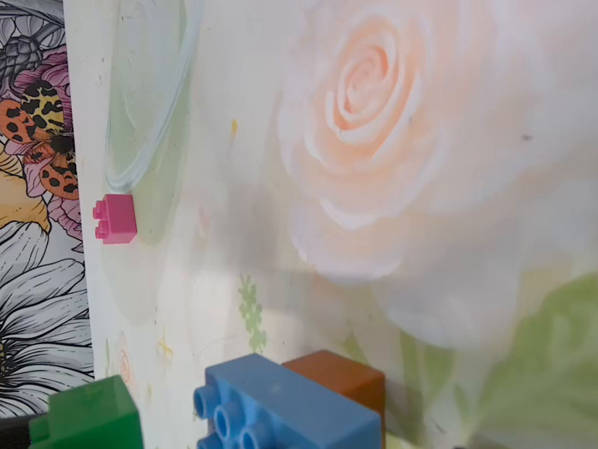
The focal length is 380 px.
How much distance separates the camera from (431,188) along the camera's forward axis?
101 millimetres

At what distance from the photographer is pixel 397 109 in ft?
0.362

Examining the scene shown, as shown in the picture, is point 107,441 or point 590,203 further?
point 107,441

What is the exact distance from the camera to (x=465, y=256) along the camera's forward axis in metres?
0.093

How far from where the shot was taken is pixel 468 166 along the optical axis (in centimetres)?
9.2

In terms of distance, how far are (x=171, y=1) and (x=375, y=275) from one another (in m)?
0.217

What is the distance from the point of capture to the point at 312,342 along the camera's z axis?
0.148m

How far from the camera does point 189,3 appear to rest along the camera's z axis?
0.231m

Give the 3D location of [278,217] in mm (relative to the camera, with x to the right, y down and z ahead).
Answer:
(-7, -2, 166)

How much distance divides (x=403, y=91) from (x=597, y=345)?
0.078 metres

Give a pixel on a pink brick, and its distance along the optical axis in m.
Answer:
[114,220], 0.334 m

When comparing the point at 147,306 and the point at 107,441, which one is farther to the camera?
the point at 147,306

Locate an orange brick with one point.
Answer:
(339, 376)

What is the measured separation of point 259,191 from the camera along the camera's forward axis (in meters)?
0.177

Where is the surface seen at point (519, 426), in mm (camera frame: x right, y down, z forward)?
(53, 45, 82)

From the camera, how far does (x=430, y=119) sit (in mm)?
101

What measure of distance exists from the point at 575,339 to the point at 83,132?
1.777ft

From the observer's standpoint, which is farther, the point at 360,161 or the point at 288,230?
the point at 288,230

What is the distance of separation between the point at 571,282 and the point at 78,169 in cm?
59.1

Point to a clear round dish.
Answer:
(156, 68)
